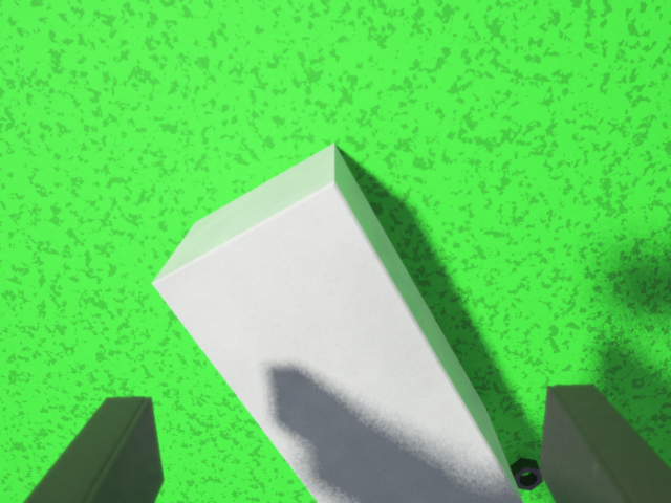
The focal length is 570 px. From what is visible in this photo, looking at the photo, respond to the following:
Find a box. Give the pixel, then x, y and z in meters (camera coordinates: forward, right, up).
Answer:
(333, 345), at (0.178, 0.000, -0.029)

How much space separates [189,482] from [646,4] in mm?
278

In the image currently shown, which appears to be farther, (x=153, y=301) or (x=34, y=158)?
(x=153, y=301)

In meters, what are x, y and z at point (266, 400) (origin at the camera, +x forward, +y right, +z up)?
(0.186, -0.022, -0.049)

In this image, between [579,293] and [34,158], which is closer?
[34,158]

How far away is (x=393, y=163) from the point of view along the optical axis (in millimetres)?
218

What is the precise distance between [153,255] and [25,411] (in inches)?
4.01

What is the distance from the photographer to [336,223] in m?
0.16

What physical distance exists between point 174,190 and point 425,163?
3.85 inches

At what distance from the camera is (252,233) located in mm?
164

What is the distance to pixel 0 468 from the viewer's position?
0.27 metres

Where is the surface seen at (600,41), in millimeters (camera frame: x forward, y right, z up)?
(202, 94, 75)

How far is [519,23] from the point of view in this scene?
200mm

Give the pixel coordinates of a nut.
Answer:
(528, 479)

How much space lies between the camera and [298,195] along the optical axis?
0.17 meters

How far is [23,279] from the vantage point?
0.23m

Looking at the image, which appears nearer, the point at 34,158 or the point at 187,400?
the point at 34,158

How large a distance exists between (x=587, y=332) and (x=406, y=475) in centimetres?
10.6

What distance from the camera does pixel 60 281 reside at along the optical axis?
23.5 cm
